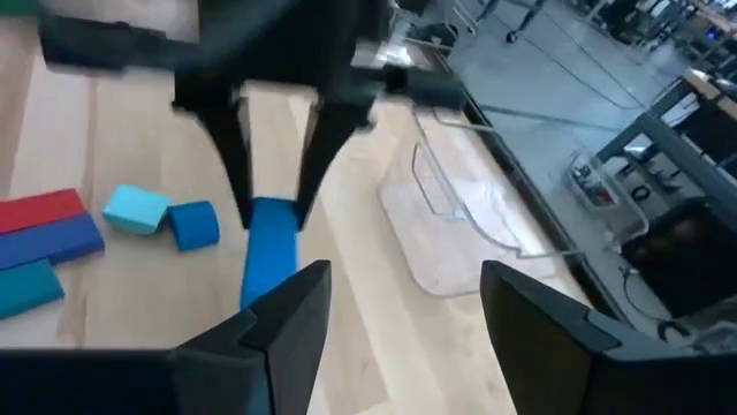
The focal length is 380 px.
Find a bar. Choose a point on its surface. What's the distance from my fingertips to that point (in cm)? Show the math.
Where the fingertips would meet: pixel (408, 274), depth ≈ 10.9 cm
Bar: pixel (268, 271), depth ≈ 17.0 cm
Ahead = object depth − fingertip depth = 17.0 − 10.9 = 6.1 cm
Right of the fingertips ≈ -5.8 cm
Down from the fingertips ≈ 0.9 cm
Distance = √(ahead² + right² + down²) = √(6.1² + (-5.8)² + 0.9²) = 8.5 cm
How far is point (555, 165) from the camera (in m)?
2.668
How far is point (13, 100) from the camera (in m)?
0.306
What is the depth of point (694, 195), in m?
2.190
